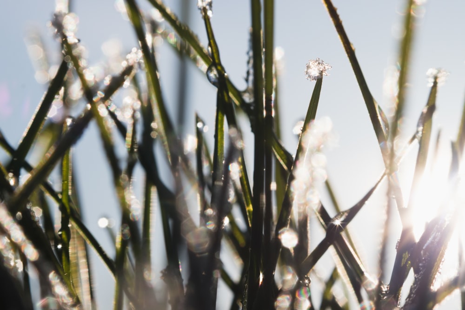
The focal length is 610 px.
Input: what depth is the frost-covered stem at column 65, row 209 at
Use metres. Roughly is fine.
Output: 0.10
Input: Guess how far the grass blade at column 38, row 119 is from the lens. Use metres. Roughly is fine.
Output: 0.10
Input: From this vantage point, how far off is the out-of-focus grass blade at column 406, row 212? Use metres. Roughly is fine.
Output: 0.10
